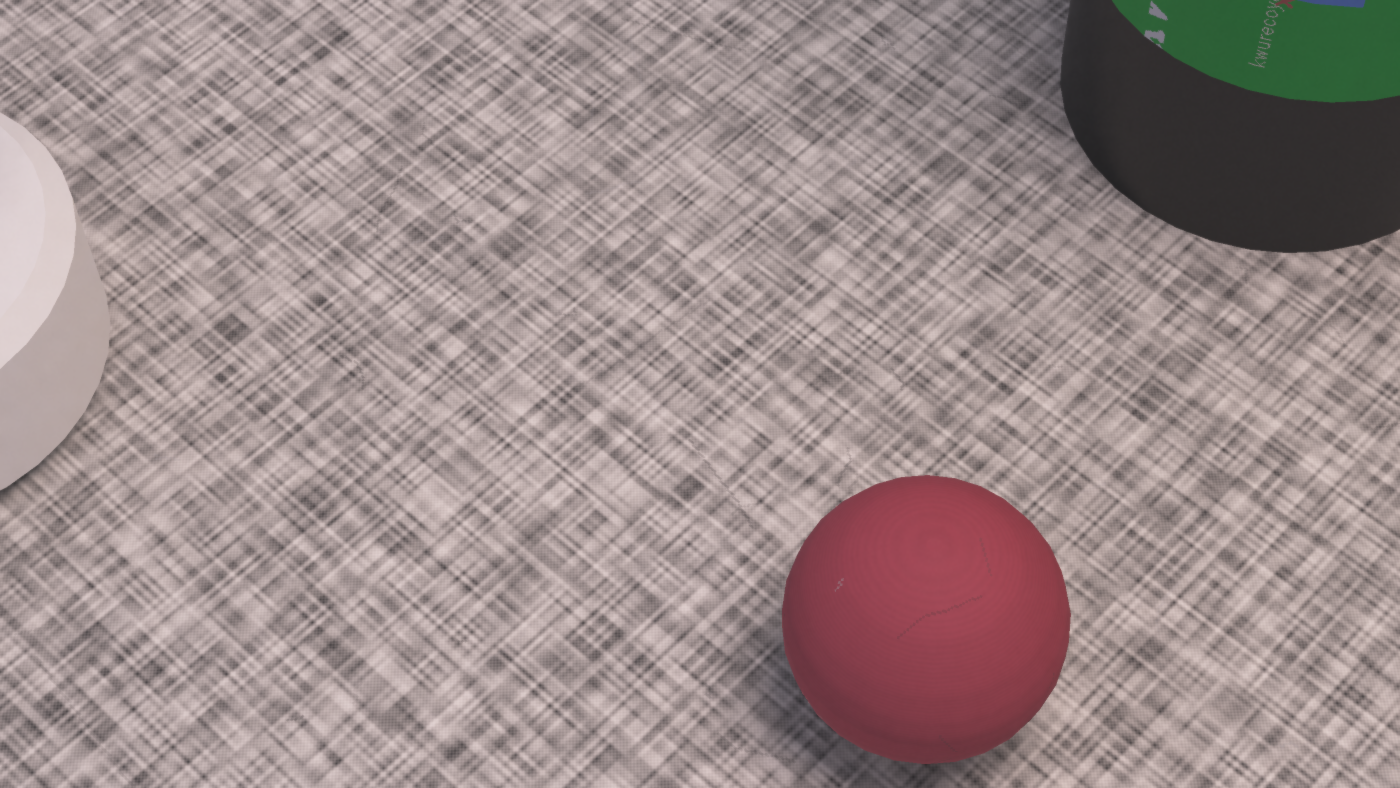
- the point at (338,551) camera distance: 16.3 in.
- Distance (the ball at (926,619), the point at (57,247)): 6.0 in.
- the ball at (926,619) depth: 14.1 in.
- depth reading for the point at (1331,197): 17.0 in.
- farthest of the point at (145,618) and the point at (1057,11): The point at (1057,11).
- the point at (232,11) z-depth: 18.9 in.
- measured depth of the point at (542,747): 15.5 in.
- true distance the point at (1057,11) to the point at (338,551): 6.7 in.
